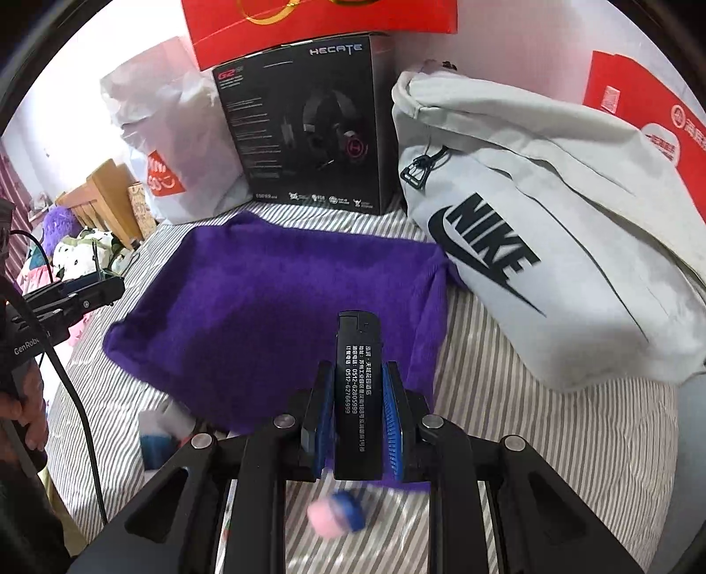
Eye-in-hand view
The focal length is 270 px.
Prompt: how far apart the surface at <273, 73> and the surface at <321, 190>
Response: About 6.8 in.

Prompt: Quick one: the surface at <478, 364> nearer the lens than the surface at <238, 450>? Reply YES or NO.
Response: NO.

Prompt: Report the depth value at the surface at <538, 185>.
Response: About 6.2 in.

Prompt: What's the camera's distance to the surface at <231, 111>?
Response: About 10.4 in.

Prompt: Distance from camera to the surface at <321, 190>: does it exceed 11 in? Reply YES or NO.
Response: YES.

